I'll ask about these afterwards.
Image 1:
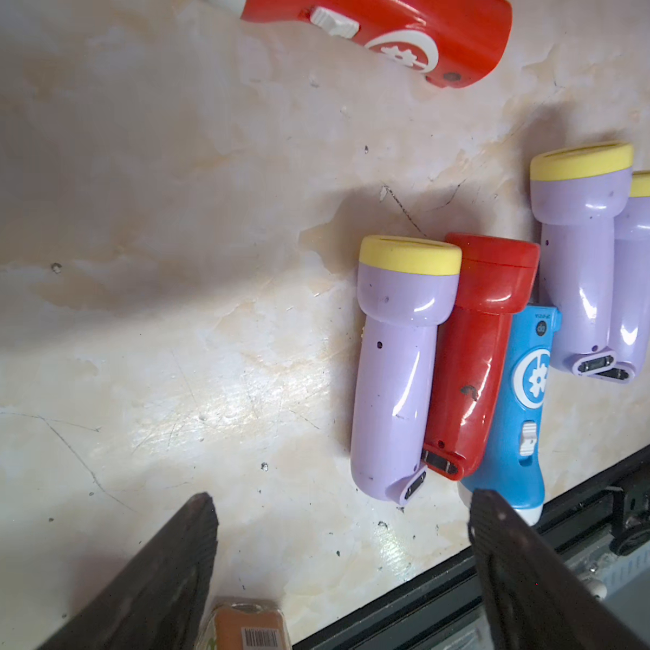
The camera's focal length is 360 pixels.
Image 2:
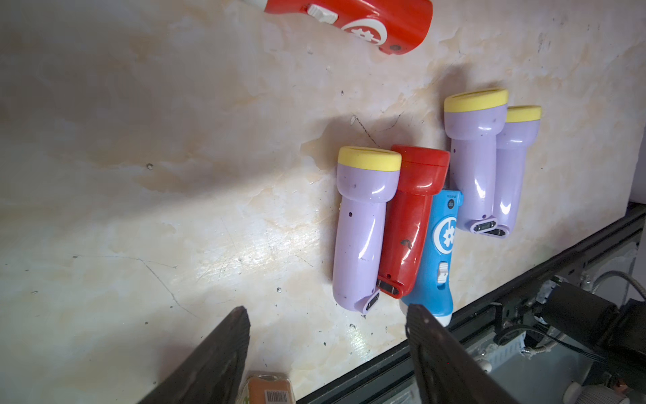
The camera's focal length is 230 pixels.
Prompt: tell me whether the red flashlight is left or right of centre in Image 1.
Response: Right

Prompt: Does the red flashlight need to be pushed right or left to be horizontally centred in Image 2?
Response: Left

